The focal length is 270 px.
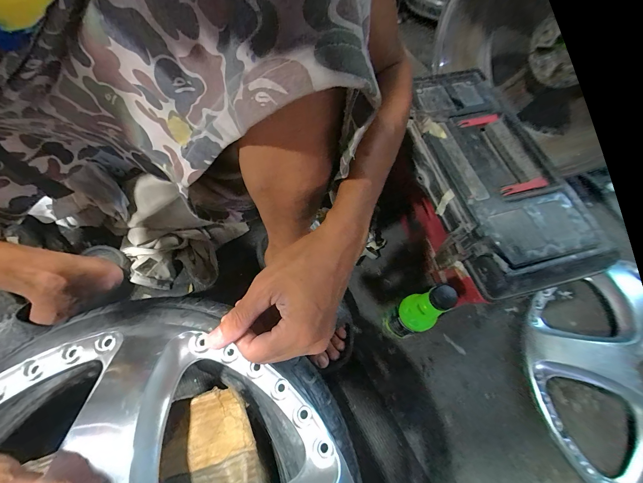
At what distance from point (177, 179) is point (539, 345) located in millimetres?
594

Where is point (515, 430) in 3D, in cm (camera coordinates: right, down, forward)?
(31.6, 30.8, 44.2)

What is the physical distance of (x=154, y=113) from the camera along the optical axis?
0.713 ft

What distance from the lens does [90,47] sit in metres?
0.179

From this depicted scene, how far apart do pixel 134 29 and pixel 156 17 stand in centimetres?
2.2

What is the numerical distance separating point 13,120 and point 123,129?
0.133 m

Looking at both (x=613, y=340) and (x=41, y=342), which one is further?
(x=613, y=340)

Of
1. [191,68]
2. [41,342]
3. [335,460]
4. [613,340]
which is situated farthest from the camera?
[613,340]

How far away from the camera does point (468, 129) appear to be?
1.527ft

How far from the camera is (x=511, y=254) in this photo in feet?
1.149

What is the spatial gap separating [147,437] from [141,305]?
0.190 meters

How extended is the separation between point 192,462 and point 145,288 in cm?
36.6

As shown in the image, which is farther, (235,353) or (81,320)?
(81,320)

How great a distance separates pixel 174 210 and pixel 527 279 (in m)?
0.579

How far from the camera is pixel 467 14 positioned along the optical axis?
2.100 feet

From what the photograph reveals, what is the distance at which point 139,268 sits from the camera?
48.0 cm

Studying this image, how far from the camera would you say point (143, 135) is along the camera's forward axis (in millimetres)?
250

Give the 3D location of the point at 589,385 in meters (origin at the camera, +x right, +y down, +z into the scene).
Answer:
(0.448, 0.241, 0.455)

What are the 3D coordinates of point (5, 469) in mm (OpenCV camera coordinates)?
(-183, 132, 158)

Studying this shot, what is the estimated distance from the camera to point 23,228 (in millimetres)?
532

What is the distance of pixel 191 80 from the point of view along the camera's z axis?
0.568ft

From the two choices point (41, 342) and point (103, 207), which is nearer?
point (41, 342)

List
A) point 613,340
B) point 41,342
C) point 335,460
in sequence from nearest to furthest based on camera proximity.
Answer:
point 335,460
point 41,342
point 613,340
